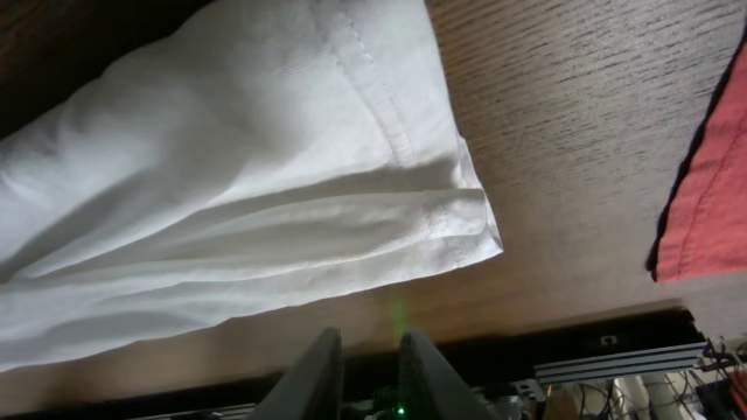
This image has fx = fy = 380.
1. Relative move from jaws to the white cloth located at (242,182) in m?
0.044 m left, 0.026 m up, 0.049 m forward
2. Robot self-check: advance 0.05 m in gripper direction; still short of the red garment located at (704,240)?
yes
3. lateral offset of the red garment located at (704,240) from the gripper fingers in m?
0.151 m right
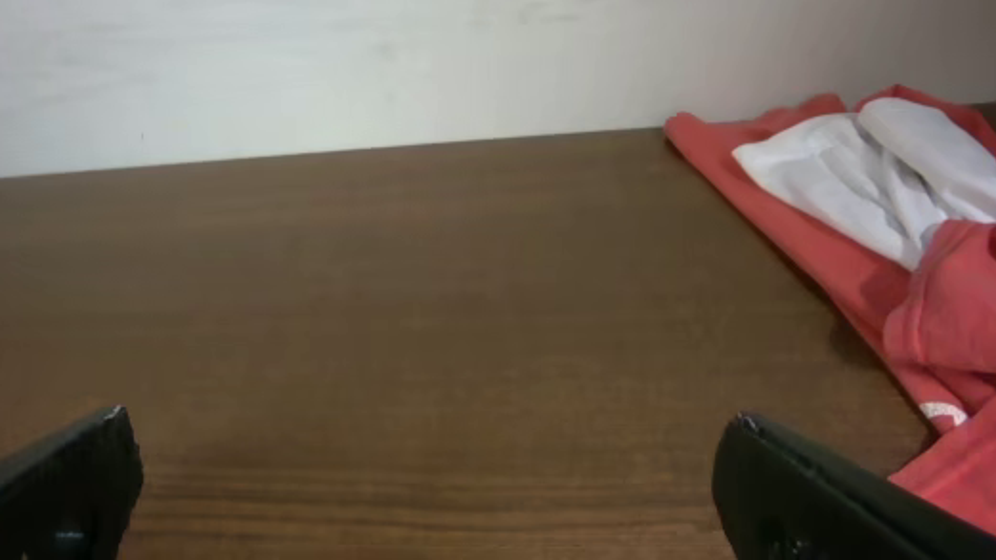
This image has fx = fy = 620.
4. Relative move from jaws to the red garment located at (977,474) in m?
0.230 m right, 0.135 m down, 0.119 m forward
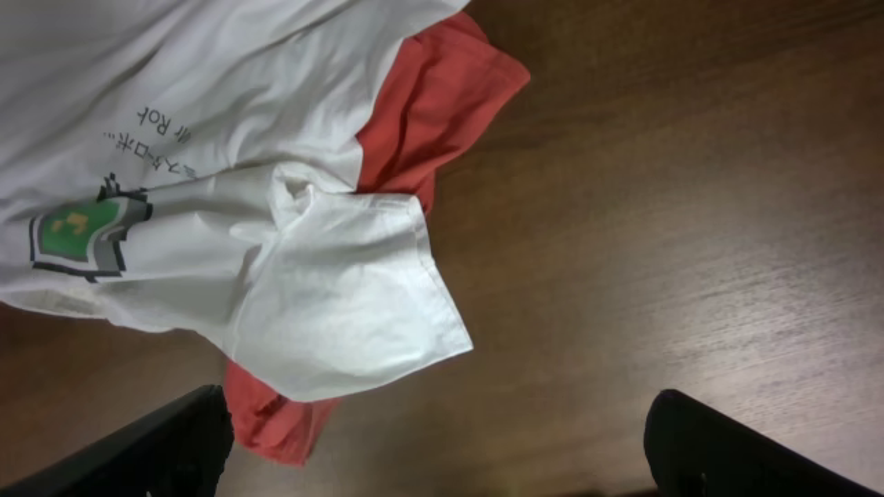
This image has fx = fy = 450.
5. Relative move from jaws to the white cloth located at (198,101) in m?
0.196 m left, 0.029 m up, 0.303 m forward
